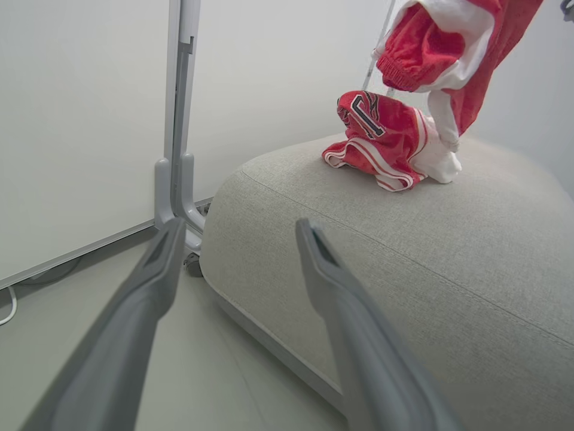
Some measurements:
Give the depth of pixel (346, 319) relative to the camera.
6.5 centimetres.

Which of the lettered jersey at (375, 134) and pixel (307, 97) is the camera farther from?
Pixel (307, 97).

please estimate depth for pixel (267, 240)
41.8 centimetres.

Can you tell how far pixel (16, 88) is from the camera?
36.0 centimetres.

How far does the camera sit from pixel (343, 314)?
6.6 centimetres.

